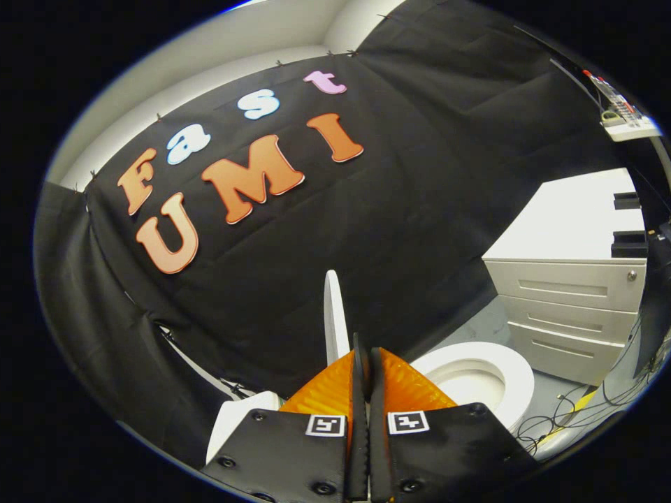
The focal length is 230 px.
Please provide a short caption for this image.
Robotic gripper facing a white toilet
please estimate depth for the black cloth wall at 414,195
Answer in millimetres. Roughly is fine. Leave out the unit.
1157
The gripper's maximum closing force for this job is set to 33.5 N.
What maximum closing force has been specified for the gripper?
33.5 N
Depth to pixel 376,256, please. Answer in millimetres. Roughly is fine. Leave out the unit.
1132
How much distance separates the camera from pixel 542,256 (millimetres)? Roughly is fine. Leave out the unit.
329
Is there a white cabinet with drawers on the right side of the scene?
Yes, there is.
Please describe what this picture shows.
A fisheye view shows a gripper with orange and black fingers in front of a white toilet, with a white drawer cabinet to the right and colorful letters mounted on a black cloth backdrop.
